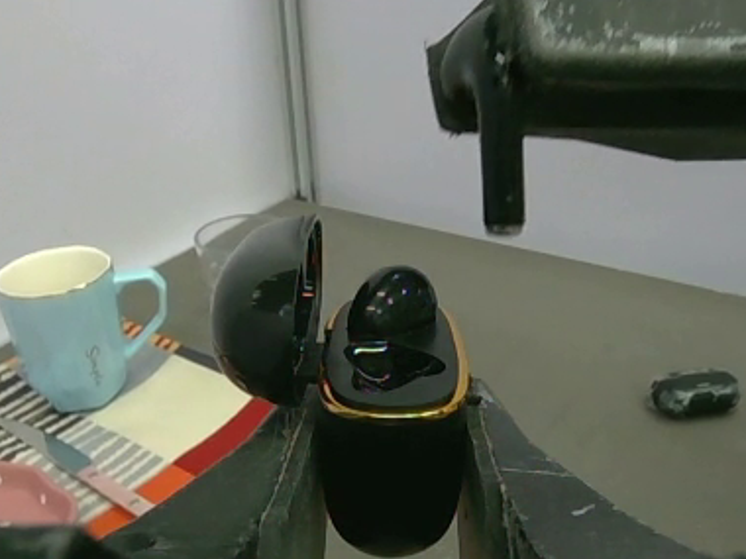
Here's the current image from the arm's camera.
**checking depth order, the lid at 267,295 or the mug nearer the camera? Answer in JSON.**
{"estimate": "lid"}

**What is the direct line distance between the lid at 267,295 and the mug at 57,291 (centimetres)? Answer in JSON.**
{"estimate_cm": 52.9}

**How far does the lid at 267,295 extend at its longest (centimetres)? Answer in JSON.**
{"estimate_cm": 2.7}

